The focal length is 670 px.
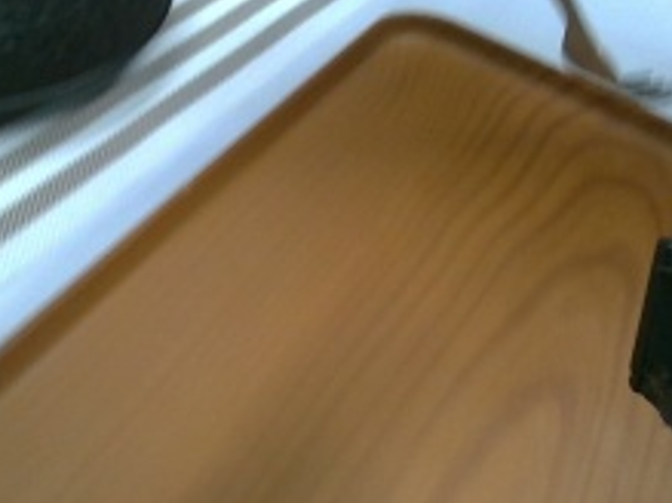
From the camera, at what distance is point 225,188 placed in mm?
255

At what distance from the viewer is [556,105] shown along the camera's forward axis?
1.126 feet

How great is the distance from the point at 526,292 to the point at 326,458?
0.104 meters

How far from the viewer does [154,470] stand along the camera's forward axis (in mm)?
184

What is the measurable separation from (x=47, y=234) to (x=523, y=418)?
0.172 meters

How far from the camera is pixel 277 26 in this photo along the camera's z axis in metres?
0.346

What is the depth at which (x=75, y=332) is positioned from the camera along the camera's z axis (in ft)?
0.663

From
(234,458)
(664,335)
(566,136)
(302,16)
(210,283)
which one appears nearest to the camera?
(664,335)

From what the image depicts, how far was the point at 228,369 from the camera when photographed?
0.208 meters

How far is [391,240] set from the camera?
25.9 centimetres

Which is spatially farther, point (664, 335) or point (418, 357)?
point (418, 357)

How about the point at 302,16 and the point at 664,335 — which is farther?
the point at 302,16

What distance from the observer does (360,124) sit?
0.300m

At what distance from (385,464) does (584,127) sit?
20.9 cm

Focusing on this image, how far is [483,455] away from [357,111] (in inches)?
6.28

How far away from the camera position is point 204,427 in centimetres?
19.5

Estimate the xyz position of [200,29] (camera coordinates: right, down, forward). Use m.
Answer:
(-0.069, -0.113, 0.328)

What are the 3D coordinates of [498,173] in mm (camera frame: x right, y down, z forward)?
(69, -34, 300)

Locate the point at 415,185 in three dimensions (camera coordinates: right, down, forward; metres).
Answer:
(0.032, -0.028, 0.282)

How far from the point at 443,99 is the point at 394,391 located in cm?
16.2

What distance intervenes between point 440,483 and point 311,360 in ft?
0.171

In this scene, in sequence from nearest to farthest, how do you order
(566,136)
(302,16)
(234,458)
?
(234,458), (566,136), (302,16)

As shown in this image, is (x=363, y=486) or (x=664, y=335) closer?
(x=664, y=335)
